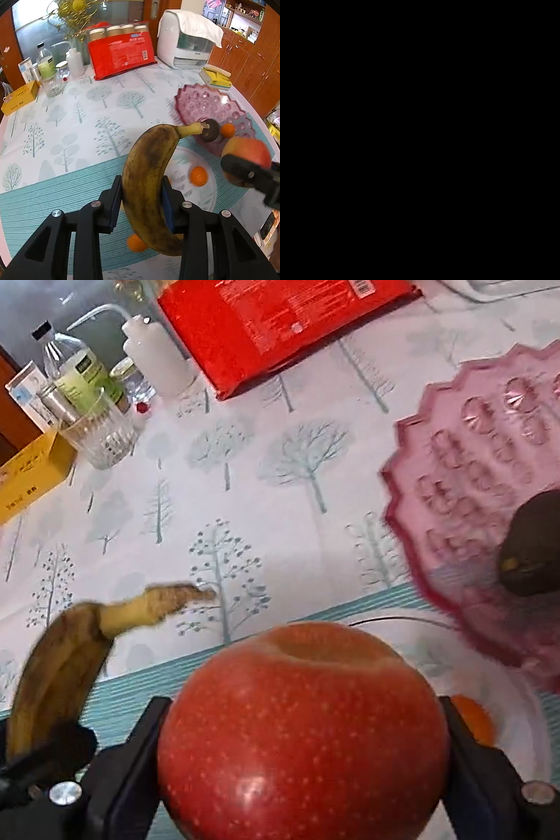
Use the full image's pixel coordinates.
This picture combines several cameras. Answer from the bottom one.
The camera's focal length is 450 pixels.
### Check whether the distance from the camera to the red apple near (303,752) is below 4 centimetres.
no

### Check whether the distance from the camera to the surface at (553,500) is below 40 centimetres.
yes

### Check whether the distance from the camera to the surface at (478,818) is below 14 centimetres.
yes

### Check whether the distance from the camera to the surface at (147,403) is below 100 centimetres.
yes

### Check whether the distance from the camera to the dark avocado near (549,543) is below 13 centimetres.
no

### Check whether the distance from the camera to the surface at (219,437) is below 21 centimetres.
no

